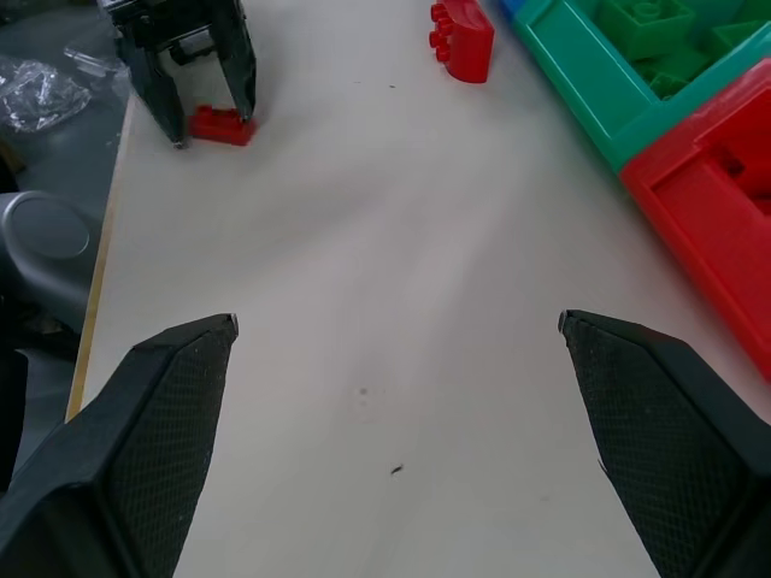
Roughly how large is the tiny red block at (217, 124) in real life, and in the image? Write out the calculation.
Actual size ~ 3.3 cm
Opposite edges: (191, 119), (254, 131)
Size in the image = sqrt((254 - 191)**2 + (131 - 119)**2) = 64 px
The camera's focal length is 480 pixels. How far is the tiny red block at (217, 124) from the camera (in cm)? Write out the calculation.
Depth = focal length * actual size / size in the image = 480 * 3.3 / 64 = 24.8 cm
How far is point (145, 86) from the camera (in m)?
0.238
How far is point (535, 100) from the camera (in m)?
0.264
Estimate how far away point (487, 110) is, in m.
0.262
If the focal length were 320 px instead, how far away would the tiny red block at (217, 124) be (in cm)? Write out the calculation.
Depth = focal length * actual size / size in the image = 320 * 3.3 / 64 = 16.5 cm
